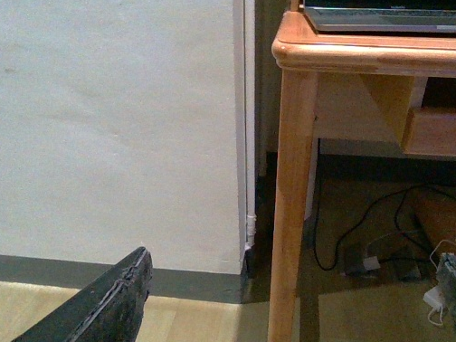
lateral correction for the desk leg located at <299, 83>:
right
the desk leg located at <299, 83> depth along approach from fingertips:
29.6 cm
